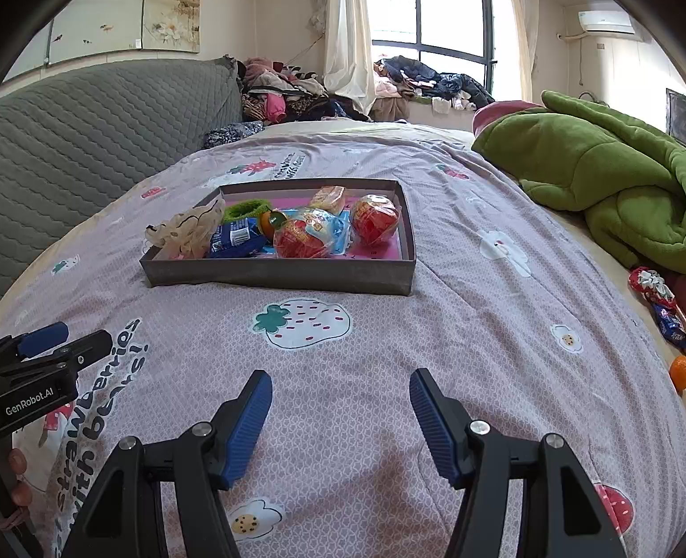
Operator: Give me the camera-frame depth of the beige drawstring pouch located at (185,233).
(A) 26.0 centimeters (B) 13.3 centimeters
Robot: (A) 26.0 centimeters
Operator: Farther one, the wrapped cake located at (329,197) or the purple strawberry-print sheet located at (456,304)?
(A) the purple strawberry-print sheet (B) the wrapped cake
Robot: (B) the wrapped cake
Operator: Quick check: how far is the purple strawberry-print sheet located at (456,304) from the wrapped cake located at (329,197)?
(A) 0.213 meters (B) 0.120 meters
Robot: (A) 0.213 meters
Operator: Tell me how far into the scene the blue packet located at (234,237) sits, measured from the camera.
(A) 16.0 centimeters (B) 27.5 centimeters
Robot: (B) 27.5 centimeters
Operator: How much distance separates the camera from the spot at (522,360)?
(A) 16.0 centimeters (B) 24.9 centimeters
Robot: (A) 16.0 centimeters
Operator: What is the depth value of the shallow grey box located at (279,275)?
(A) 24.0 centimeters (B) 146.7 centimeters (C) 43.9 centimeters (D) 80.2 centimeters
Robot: (A) 24.0 centimeters
